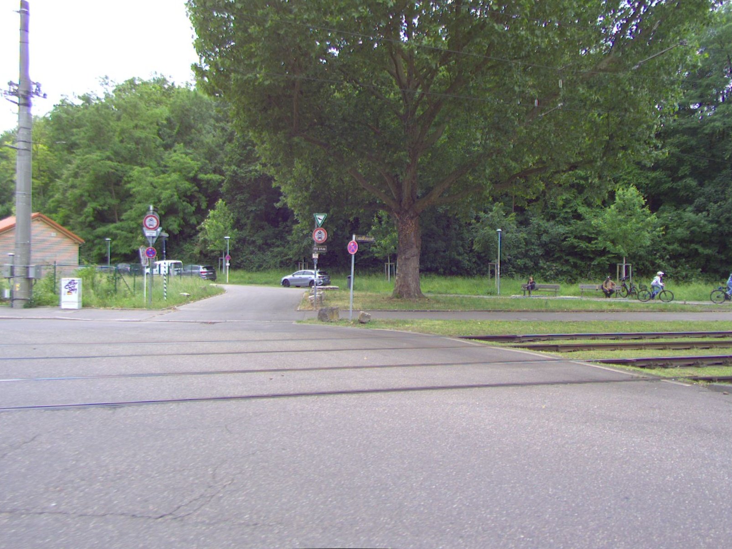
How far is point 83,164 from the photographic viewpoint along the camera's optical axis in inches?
2292

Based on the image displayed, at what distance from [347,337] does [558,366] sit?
4324 mm

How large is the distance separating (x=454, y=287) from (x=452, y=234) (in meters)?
14.0

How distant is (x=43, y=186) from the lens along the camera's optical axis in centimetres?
7283

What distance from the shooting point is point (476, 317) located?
15.0 metres

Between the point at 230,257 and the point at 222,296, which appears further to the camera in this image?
the point at 230,257

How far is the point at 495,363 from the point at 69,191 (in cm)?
5551

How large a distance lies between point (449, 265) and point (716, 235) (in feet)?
65.6

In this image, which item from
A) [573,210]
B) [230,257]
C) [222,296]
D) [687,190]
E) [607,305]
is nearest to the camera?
[607,305]

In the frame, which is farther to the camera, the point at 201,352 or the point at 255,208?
the point at 255,208

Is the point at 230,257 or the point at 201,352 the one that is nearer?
the point at 201,352

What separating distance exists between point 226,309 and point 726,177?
36.3 metres

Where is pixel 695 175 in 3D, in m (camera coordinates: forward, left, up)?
(36.68, -25.86, 7.50)

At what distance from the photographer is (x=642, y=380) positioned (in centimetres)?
660

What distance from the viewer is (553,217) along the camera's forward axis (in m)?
40.1

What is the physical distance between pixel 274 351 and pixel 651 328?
11.2 metres

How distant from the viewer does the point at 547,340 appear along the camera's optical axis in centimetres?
1071

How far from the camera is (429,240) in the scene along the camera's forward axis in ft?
134

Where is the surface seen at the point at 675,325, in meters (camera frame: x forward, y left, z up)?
(13.62, -9.07, -1.46)

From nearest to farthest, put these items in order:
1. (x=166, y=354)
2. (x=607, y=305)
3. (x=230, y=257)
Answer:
(x=166, y=354), (x=607, y=305), (x=230, y=257)

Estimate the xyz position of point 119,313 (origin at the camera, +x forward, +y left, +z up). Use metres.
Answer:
(14.75, 8.29, -1.26)

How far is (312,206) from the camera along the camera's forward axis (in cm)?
2443

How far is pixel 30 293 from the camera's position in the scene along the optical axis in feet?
54.4
